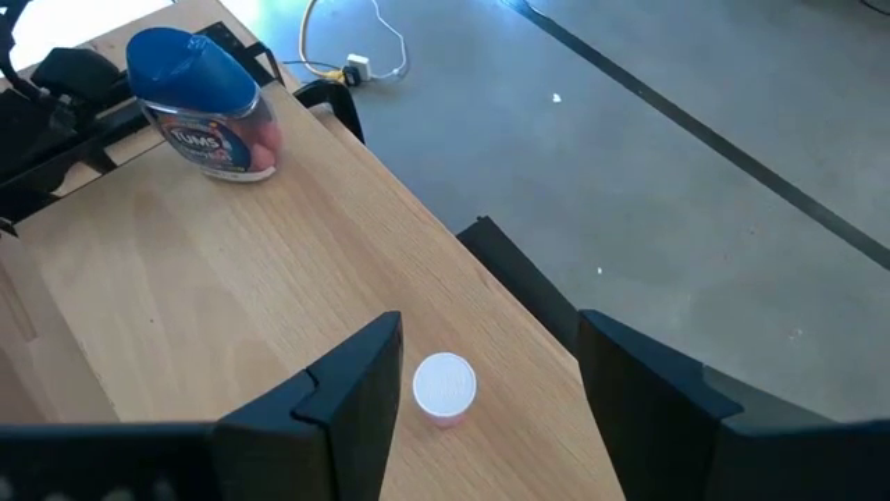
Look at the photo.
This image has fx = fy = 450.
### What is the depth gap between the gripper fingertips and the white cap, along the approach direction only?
0.058 m.

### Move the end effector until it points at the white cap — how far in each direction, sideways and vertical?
Left by 0.014 m, down by 0.061 m.

